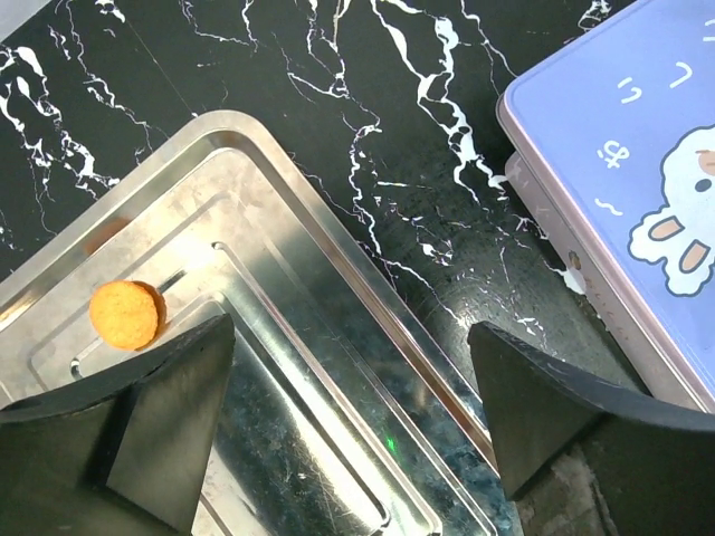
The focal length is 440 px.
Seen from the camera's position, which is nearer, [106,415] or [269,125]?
[106,415]

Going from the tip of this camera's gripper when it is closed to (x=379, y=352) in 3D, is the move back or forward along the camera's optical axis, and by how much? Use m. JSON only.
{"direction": "forward", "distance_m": 0.110}

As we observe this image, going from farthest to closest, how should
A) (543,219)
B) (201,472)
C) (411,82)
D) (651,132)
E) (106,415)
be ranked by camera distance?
(411,82)
(543,219)
(651,132)
(201,472)
(106,415)

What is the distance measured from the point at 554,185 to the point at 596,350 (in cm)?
10.7

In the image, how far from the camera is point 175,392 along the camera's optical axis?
0.320ft

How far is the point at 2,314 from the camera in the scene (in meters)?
0.277

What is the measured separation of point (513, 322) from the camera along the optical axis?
0.830ft

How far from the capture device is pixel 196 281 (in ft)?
0.892

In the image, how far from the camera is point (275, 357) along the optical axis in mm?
265

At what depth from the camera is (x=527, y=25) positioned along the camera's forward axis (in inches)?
10.12

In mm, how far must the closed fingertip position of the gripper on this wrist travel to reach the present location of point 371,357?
115

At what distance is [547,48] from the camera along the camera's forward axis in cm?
25.5

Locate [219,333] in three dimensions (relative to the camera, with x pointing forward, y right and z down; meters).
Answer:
(0.130, -0.042, 0.018)

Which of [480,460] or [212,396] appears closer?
[212,396]

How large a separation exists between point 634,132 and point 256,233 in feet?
0.677

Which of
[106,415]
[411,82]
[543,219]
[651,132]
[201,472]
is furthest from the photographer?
[411,82]

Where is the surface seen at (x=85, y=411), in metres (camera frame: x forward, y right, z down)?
(0.065, -0.041, 0.021)

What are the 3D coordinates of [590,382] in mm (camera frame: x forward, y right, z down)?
(91, 48, 23)

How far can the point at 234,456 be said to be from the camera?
266 mm

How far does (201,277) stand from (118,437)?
20.7 centimetres

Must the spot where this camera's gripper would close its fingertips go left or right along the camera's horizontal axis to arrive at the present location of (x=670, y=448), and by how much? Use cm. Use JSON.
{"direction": "right", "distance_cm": 4.3}

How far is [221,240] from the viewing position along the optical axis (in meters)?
0.271

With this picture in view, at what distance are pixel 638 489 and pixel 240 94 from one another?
0.279m

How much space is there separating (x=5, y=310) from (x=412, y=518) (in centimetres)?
28.7

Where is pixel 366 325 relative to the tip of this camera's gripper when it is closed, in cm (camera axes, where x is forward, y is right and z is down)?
(11.1, 0.7, 1.3)

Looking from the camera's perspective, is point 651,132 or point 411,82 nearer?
point 651,132
